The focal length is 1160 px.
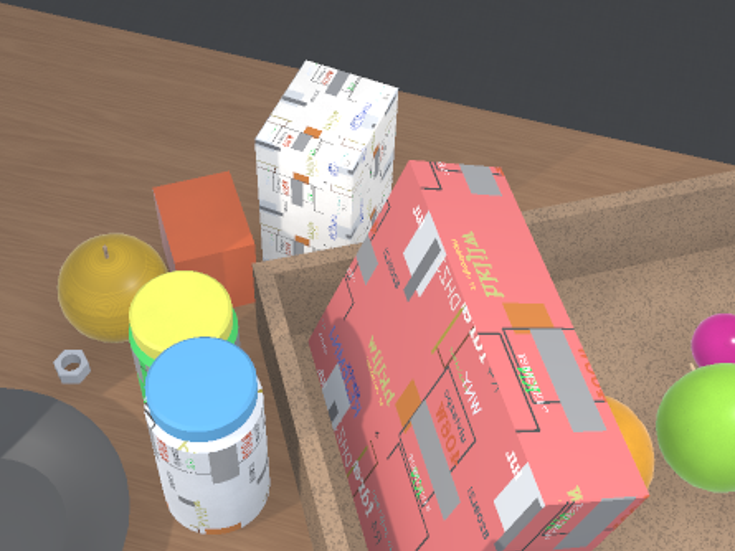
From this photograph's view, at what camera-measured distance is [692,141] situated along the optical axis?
2.081 meters

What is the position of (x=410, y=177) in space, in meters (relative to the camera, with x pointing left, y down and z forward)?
(-0.023, -0.053, 0.627)

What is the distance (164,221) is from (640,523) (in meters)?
0.350

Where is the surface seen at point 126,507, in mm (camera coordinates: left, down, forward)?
(139, 133, 673)

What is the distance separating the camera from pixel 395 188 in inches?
25.27

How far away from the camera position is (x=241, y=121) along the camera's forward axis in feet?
2.922

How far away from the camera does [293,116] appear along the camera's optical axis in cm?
71.8

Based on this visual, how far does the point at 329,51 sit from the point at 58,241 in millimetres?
1441

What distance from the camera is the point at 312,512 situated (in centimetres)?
64.2

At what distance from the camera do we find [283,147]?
703mm

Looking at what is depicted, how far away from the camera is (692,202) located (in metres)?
0.770

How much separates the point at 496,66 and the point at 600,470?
1.723 meters

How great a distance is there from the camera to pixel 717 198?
0.775m

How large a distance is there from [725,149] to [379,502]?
159.7 cm
